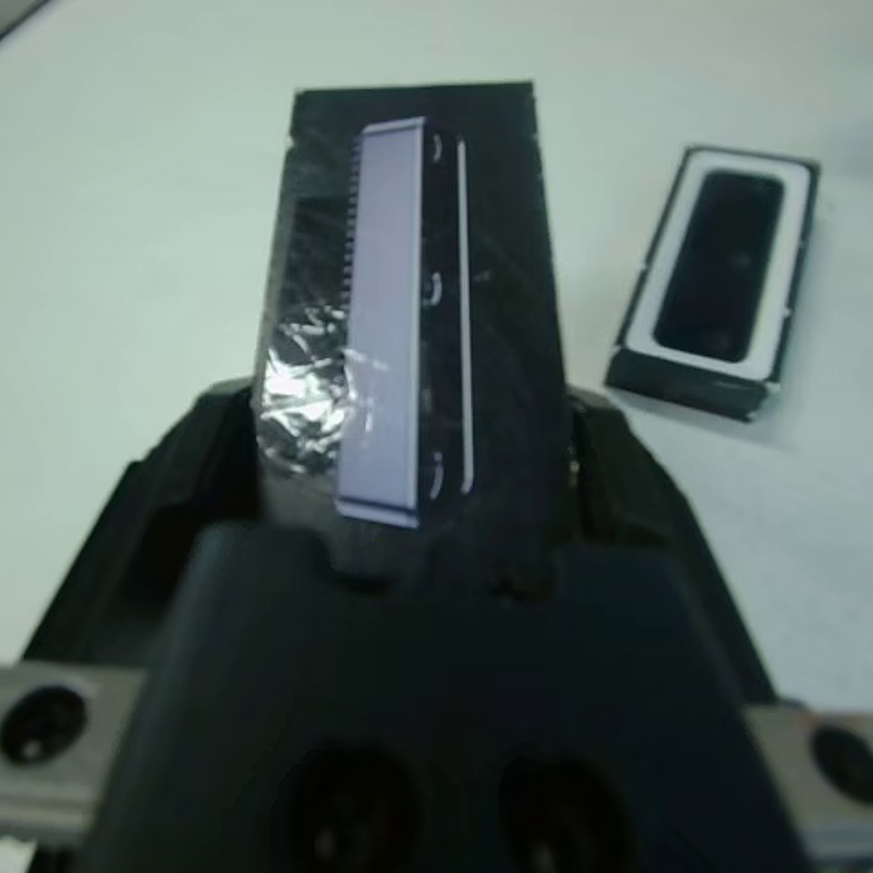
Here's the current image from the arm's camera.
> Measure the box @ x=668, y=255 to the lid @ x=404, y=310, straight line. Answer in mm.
144mm.
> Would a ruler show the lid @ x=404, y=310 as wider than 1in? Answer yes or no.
Yes.
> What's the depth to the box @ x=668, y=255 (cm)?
19.6cm.
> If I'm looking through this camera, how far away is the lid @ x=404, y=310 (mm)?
97mm.
